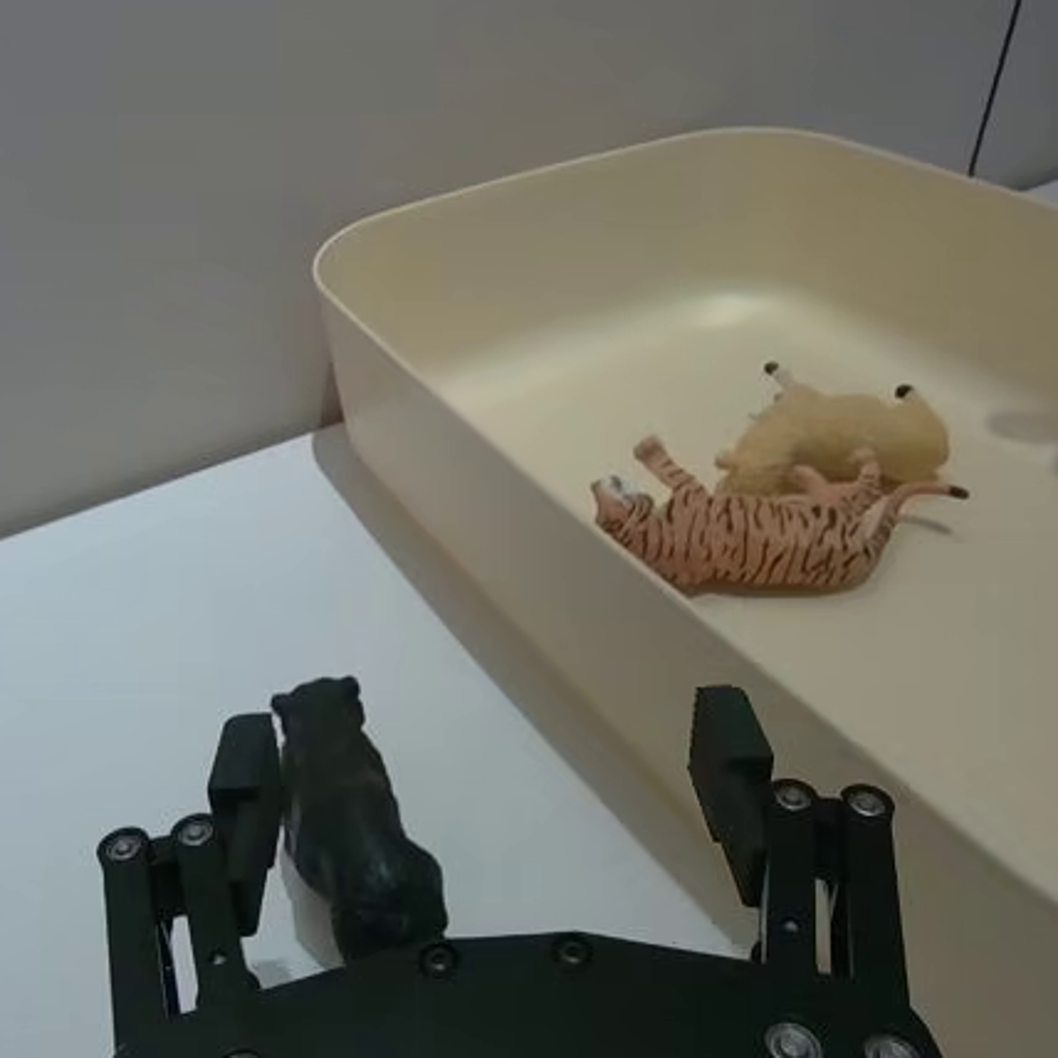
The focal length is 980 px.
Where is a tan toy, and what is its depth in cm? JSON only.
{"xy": [816, 431], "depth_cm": 32.9}
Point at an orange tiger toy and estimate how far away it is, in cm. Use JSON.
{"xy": [816, 537], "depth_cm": 29.3}
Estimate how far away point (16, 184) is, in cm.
29.2
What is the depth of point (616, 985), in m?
0.116
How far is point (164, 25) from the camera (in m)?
0.290
